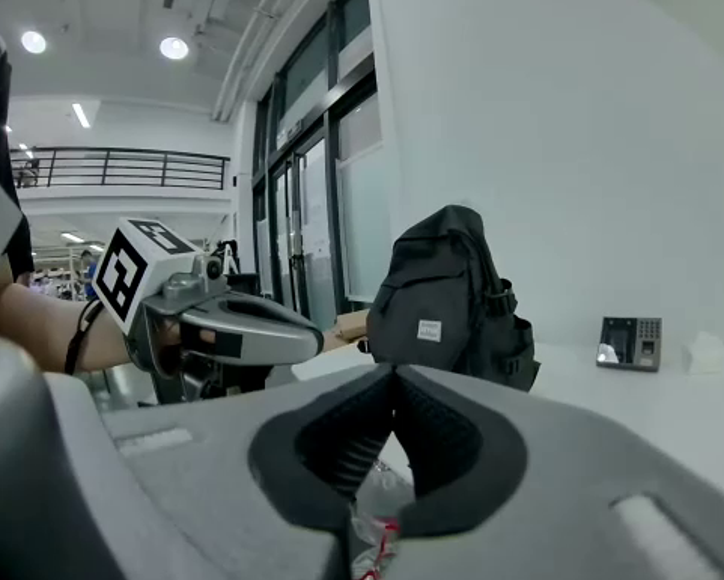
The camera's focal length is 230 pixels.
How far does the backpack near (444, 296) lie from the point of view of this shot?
Seen from the camera, the backpack near (444, 296) lies at a depth of 36 centimeters.
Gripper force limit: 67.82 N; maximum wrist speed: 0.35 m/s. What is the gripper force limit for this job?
67.82 N
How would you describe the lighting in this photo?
Bright indoor lighting
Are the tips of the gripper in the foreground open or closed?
The foreground gripper's tips are closed together.
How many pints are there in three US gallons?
There are 24 US pints in three US gallons.
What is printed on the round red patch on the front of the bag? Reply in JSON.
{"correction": "The patch on the front of the bag is not round and red; it is a small, pale, roughly square label with dark lettering too small to read."}
